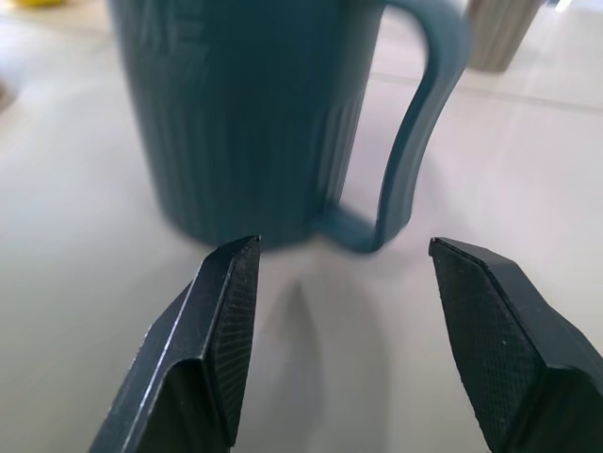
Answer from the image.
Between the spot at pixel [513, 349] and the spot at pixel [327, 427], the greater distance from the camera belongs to the spot at pixel [327, 427].
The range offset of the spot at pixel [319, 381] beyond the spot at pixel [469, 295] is 3 cm.
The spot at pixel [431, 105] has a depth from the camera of 10 cm.
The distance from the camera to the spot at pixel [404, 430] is 10 cm.
